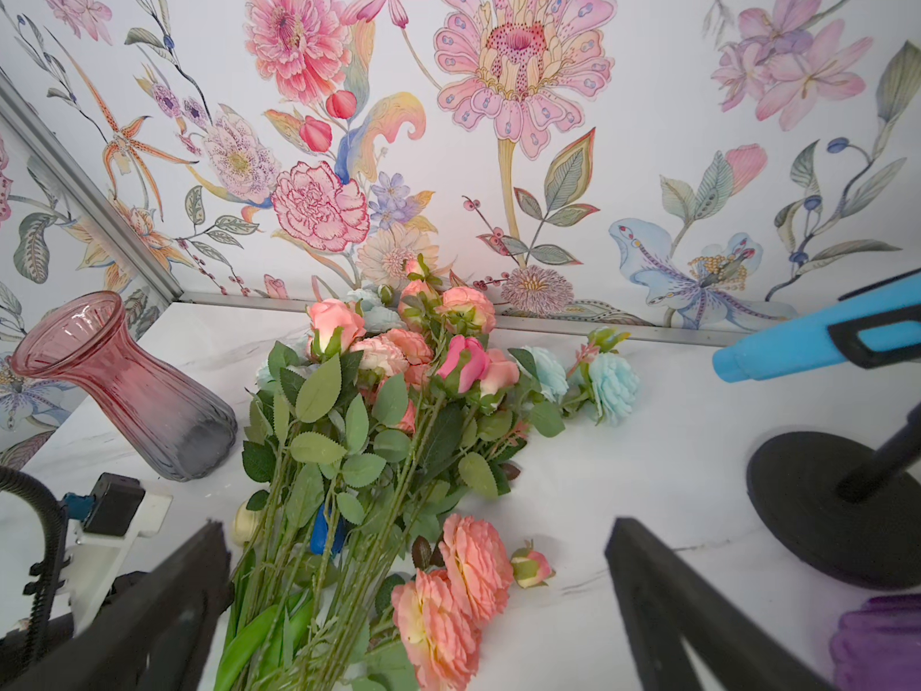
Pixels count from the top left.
To make the centring error on the purple vase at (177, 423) worse, should the camera be rotated left or right? Format: JSON
Answer:
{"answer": "right"}
Does the purple vase fall inside the right half of the frame? Format: JSON
Answer:
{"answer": "no"}
